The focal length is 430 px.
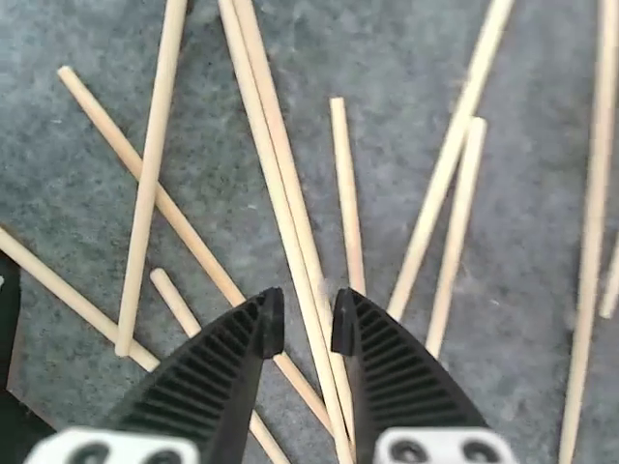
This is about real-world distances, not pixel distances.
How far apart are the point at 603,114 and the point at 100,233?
0.596ft

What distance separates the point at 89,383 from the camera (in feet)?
0.587

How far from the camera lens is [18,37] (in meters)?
0.141

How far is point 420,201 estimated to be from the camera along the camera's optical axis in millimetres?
158

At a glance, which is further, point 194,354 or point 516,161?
point 516,161

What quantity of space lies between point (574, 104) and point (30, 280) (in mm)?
207

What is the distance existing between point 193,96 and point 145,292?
7.6 centimetres

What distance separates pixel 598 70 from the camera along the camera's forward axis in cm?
14.5

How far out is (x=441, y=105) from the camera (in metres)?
0.150

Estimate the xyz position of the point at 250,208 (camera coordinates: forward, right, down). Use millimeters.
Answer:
(158, -25, -9)

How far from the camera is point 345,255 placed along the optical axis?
0.164 metres

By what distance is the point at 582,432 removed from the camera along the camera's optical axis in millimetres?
189

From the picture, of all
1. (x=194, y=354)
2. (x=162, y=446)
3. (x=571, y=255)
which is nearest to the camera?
(x=162, y=446)

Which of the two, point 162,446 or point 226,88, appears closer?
point 162,446

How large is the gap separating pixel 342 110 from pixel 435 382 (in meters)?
0.093

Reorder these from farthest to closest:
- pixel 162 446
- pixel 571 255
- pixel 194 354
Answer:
pixel 571 255 > pixel 194 354 > pixel 162 446

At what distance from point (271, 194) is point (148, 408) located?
3.39 inches

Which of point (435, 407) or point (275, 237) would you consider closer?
point (435, 407)

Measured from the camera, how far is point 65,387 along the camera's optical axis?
0.179 meters

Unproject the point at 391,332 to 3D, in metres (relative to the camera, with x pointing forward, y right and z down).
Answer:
(0.109, 0.018, 0.025)

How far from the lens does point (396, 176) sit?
6.13 inches

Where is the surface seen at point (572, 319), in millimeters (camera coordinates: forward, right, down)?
(173, 100, 34)

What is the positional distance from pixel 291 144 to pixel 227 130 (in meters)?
0.022
